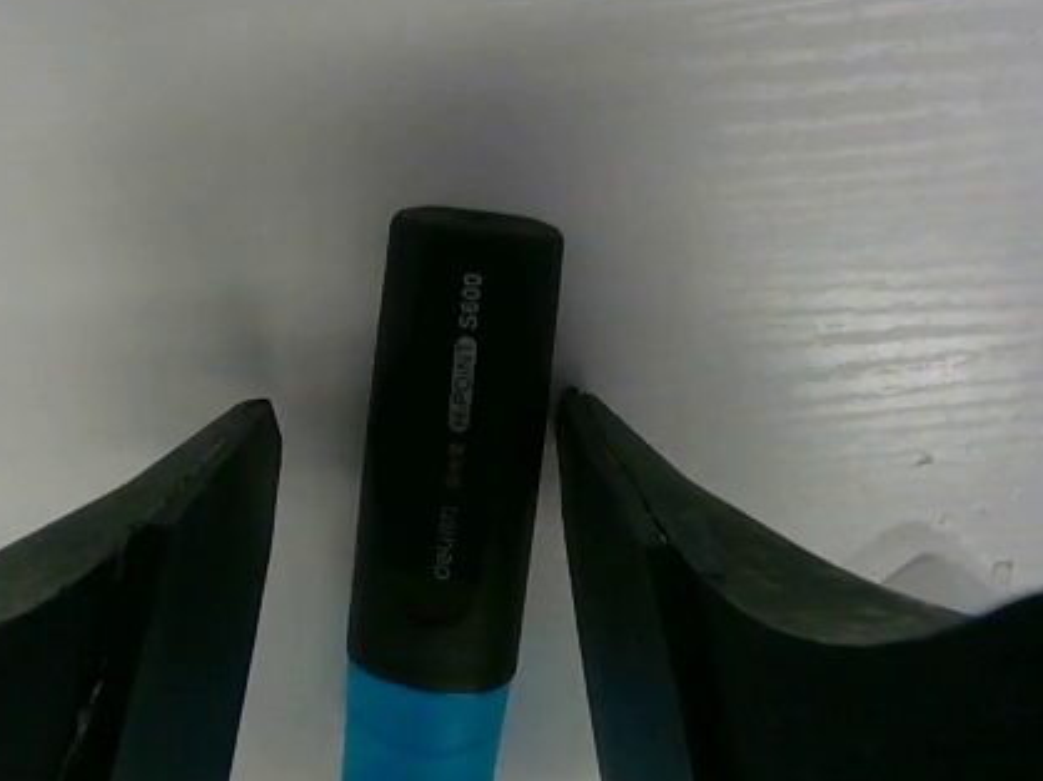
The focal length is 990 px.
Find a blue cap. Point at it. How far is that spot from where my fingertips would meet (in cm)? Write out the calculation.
Where the fingertips would meet: pixel (416, 419), depth ≈ 14.9 cm
Blue cap: pixel (422, 747), depth ≈ 14.7 cm
Forward = object depth - fingertip depth = 14.7 - 14.9 = -0.2 cm
Right of the fingertips ≈ 0.1 cm
Down from the fingertips ≈ 4.9 cm
Total distance = √(forward² + right² + down²) = √((-0.2)² + 0.1² + 4.9²) = 4.9 cm
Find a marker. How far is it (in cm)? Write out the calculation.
Location: (460, 390)
Opposite edges: (359, 513), (530, 533)
Size in the image = √((530 - 359)² + (533 - 513)²) = 172 px
Physical size ≈ 2.5 cm
Depth = focal length × physical size / size in the image = 990 × 2.5 / 172 = 14.4 cm
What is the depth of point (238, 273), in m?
0.15
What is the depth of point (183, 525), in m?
0.10
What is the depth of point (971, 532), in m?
0.15
